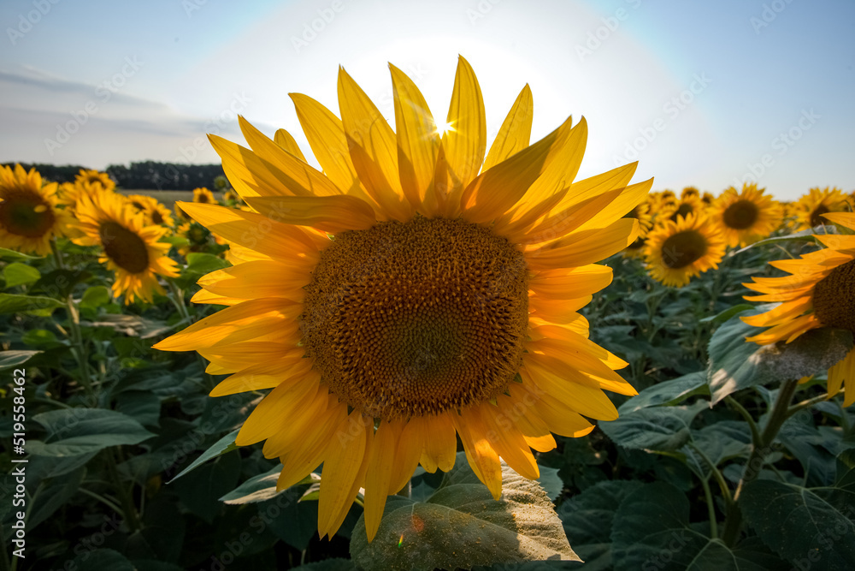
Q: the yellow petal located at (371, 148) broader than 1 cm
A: Yes.
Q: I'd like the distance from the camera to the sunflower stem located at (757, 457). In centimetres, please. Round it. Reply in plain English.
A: It's 57 cm away.
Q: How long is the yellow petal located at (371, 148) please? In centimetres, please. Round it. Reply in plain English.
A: I'd put the yellow petal located at (371, 148) at 10 cm.
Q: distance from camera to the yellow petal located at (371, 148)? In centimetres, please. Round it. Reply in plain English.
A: The camera is 33 cm from the yellow petal located at (371, 148).
